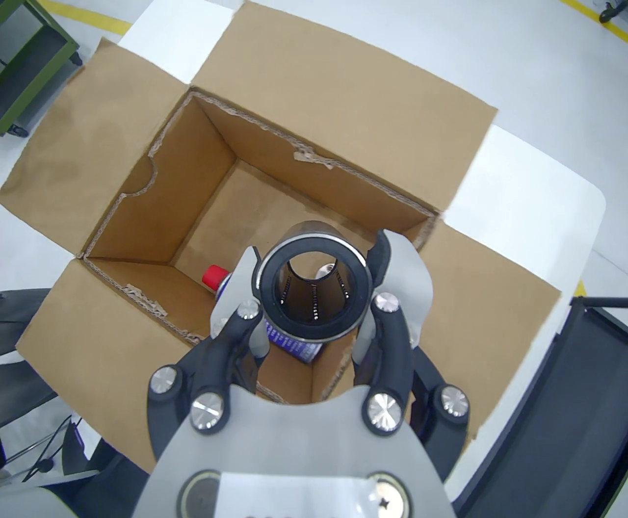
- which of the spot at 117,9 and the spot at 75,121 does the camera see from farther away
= spot at 117,9
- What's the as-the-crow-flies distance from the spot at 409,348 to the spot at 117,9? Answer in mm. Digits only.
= 2292
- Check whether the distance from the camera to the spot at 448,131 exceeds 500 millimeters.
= Nope.
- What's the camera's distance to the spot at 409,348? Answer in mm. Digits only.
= 74
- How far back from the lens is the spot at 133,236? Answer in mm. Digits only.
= 300
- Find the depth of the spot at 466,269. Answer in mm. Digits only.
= 209
